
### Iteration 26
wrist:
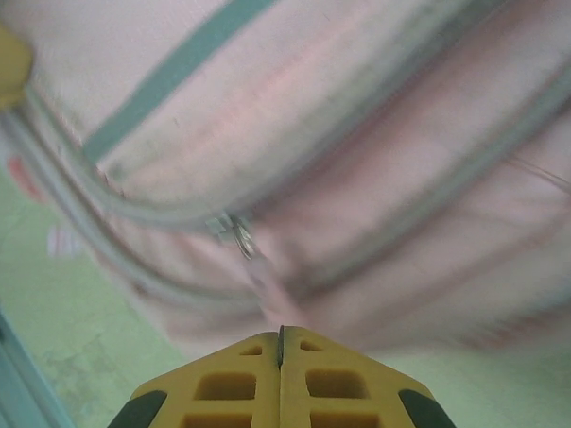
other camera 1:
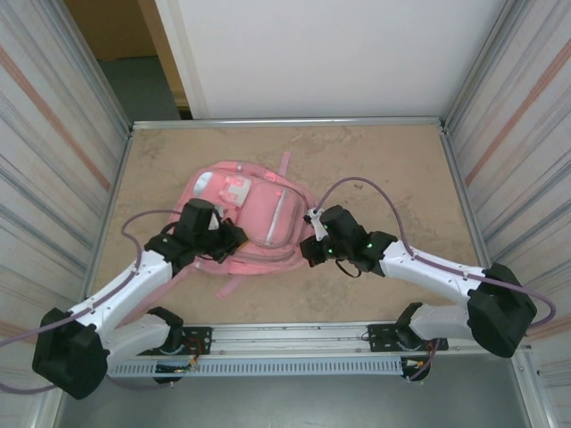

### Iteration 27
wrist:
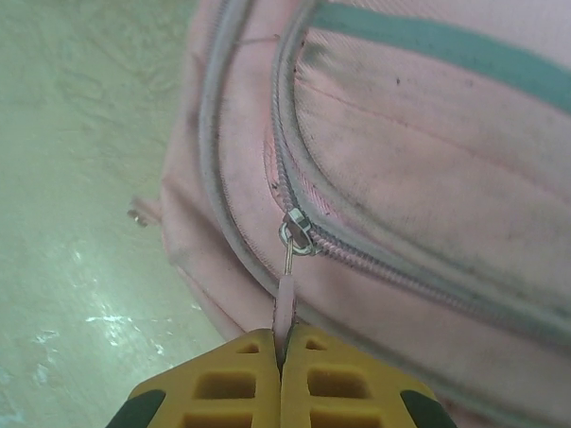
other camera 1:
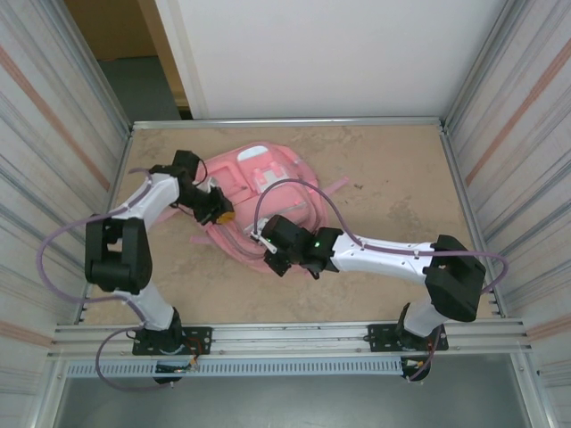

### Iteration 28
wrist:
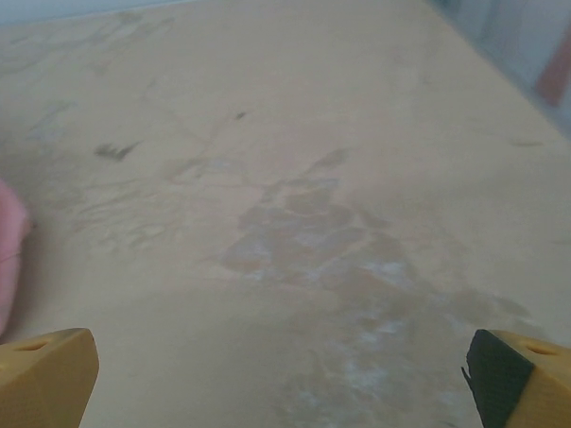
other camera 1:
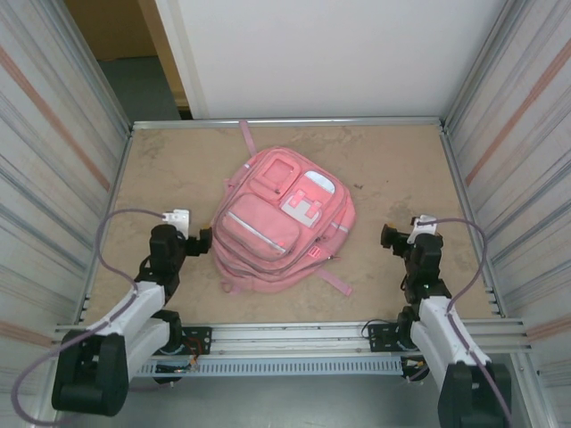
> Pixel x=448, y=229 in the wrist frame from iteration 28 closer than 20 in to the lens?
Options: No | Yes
Yes
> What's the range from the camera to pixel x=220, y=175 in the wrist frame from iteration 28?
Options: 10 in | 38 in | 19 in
10 in
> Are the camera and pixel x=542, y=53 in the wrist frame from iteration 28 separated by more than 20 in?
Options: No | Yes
No
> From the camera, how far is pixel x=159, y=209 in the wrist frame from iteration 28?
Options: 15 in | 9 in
9 in
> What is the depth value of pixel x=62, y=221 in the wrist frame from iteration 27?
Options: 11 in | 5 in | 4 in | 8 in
8 in
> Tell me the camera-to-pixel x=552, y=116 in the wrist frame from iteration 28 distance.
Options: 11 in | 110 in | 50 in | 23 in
11 in
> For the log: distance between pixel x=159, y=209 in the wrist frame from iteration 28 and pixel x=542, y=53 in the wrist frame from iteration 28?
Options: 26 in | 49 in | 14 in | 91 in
14 in
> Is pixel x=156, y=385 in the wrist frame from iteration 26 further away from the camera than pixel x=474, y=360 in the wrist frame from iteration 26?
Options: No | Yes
No
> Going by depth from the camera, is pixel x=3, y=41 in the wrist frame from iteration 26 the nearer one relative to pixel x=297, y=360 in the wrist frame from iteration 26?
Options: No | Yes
No
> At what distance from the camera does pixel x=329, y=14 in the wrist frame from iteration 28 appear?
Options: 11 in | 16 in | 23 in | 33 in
16 in
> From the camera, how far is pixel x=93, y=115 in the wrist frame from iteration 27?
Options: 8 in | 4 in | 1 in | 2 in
8 in
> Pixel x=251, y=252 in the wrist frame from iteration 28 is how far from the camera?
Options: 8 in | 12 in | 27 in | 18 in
8 in
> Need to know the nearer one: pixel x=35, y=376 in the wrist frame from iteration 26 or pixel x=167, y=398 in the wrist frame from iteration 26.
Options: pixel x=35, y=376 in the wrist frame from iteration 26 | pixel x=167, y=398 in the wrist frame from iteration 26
pixel x=167, y=398 in the wrist frame from iteration 26
